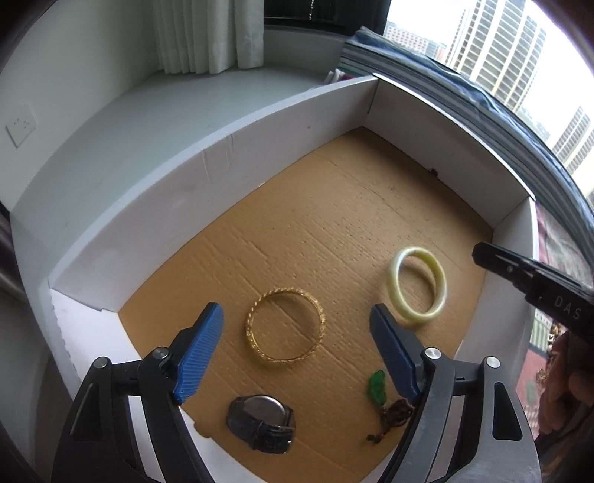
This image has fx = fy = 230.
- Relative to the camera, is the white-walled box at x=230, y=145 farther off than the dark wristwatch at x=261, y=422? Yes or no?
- Yes.
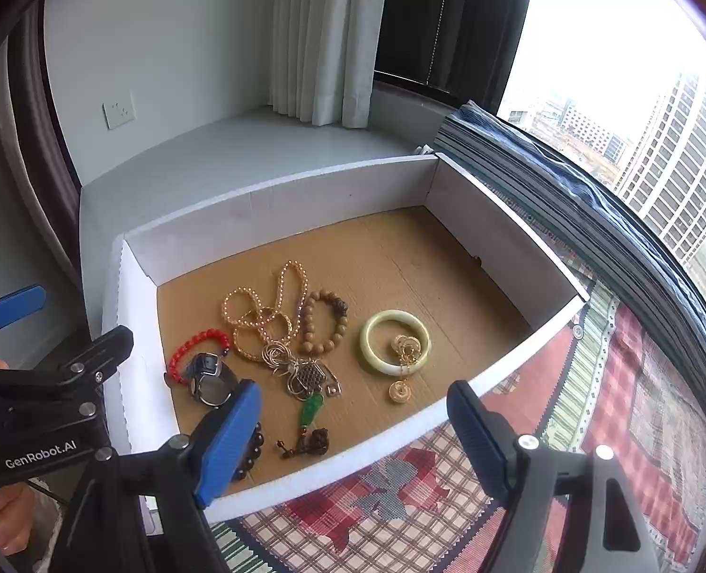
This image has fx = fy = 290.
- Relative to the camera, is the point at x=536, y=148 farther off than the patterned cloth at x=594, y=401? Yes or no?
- Yes.
